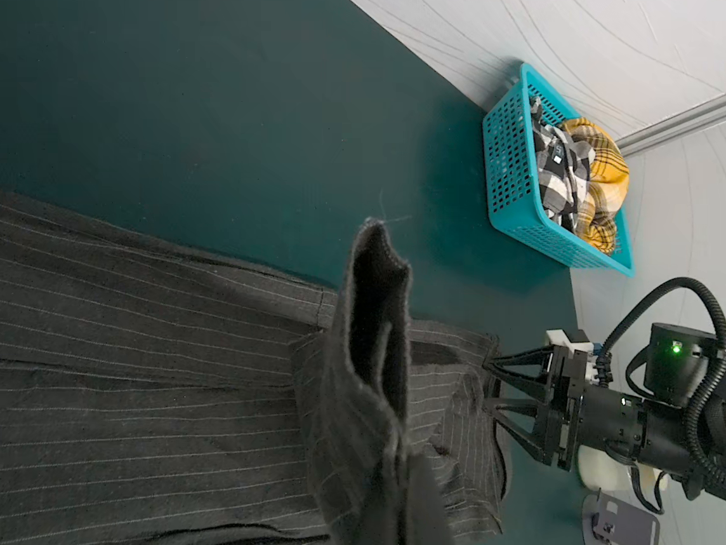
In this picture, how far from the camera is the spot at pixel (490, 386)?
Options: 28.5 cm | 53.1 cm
53.1 cm

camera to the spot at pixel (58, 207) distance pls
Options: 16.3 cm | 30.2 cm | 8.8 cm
30.2 cm

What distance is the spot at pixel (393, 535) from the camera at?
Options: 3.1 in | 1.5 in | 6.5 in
3.1 in

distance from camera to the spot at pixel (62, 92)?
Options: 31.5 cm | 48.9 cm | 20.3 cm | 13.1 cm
31.5 cm

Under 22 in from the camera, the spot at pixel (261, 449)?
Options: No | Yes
Yes

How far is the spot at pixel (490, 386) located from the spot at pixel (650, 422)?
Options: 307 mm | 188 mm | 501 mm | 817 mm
188 mm

